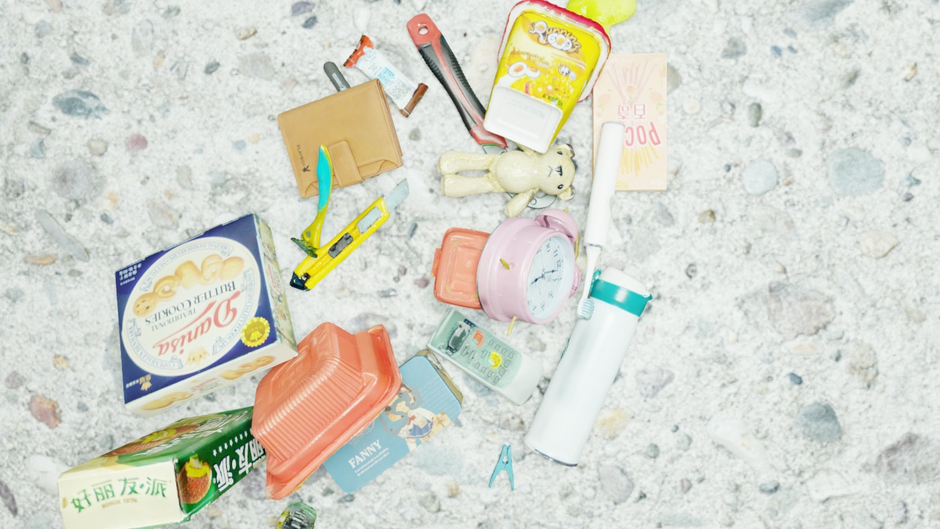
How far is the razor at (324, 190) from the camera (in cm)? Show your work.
Opposite edges: (328, 151), (302, 249)
True size across the line of sight ≈ 11.6 cm
Apparent size = √((328 - 302)² + (249 - 151)²) = 101 px
Focal length ≈ 670 px
Distance from the camera = focal length · true size / apparent size = 670 · 11.6 / 101 = 77.0 cm
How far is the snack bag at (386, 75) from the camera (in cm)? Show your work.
Opposite edges: (353, 50), (417, 103)
True size across the line of sight ≈ 9.7 cm
Apparent size = √((417 - 353)² + (103 - 50)²) = 83 px
Distance from the camera = focal length · true size / apparent size = 670 · 9.7 / 83 = 78.3 cm
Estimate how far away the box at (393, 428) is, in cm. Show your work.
Opposite edges: (324, 467), (448, 376)
True size across the line of sight ≈ 17.8 cm
Apparent size = √((448 - 324)² + (467 - 376)²) = 154 px
Distance from the camera = focal length · true size / apparent size = 670 · 17.8 / 154 = 77.4 cm
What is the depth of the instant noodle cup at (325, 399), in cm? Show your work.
Opposite edges: (382, 325), (269, 498)
True size across the line of sight ≈ 22.3 cm
Apparent size = √((382 - 269)² + (498 - 325)²) = 207 px
Distance from the camera = focal length · true size / apparent size = 670 · 22.3 / 207 = 72.2 cm
